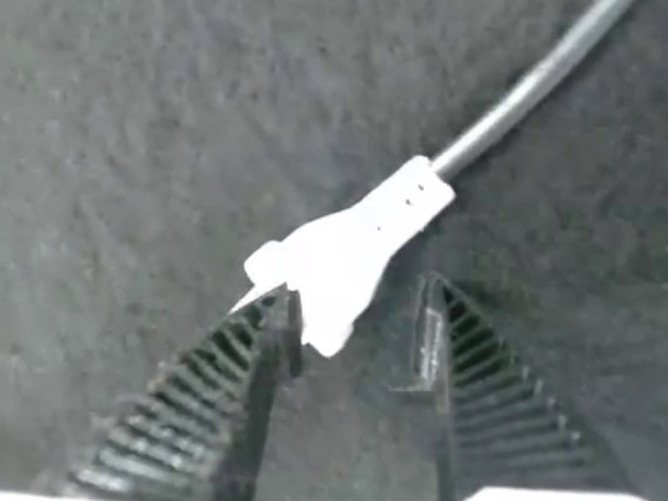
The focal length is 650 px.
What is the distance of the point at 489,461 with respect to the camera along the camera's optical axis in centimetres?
8.6

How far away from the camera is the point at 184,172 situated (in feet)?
0.432

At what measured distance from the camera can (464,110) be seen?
4.43 inches

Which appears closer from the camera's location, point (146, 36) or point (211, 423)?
point (211, 423)

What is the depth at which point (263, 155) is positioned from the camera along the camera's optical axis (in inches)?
4.95

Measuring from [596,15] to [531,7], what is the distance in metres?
0.010

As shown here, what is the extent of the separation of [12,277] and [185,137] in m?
0.057

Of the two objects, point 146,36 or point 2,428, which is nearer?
point 146,36

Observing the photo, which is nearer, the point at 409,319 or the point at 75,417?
the point at 409,319

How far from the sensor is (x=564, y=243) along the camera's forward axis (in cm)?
11.5

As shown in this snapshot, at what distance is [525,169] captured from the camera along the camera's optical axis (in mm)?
113

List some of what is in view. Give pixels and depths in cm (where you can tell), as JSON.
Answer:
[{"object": "grey cord", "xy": [571, 35]}, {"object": "white plug", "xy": [343, 251], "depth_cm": 11.6}]

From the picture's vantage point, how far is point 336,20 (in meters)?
0.114

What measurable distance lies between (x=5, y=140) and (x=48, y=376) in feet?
0.183

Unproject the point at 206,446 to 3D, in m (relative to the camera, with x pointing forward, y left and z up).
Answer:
(0.090, 0.017, -0.026)

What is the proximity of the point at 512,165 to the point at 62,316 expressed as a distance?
10.5 cm

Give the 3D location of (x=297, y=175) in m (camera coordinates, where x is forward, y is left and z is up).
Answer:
(0.125, 0.007, 0.014)

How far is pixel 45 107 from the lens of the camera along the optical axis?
136mm
